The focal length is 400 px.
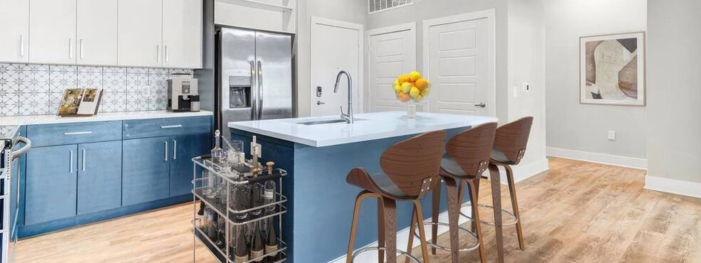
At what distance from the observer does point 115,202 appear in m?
3.31

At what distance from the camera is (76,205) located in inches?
123

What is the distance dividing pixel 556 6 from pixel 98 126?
20.5 feet

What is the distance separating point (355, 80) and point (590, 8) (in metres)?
3.56

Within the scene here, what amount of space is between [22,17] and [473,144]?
3419mm

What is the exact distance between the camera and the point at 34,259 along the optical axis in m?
2.55

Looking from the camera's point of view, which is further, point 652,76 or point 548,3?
point 548,3

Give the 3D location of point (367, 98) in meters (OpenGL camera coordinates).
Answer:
(0.25, 0.50, -6.01)

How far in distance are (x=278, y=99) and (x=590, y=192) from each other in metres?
3.50

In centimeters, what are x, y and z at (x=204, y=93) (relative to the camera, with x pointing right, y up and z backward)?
(-151, 39, -407)

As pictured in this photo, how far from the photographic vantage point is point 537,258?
8.50 feet

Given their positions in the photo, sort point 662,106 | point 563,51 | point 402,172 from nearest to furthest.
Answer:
1. point 402,172
2. point 662,106
3. point 563,51

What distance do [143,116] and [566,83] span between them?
5.83 metres

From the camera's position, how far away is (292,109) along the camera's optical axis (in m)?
5.00

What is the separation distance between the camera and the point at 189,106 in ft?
12.8

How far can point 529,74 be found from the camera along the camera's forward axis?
496 cm

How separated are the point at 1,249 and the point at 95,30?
7.34ft

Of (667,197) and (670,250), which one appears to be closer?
(670,250)

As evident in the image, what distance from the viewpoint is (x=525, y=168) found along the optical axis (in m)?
4.88

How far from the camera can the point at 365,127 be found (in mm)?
2388

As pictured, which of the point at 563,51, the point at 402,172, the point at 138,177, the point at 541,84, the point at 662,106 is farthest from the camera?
the point at 563,51

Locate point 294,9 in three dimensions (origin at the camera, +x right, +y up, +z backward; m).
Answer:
(-0.67, 1.47, -4.77)

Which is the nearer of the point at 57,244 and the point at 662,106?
the point at 57,244
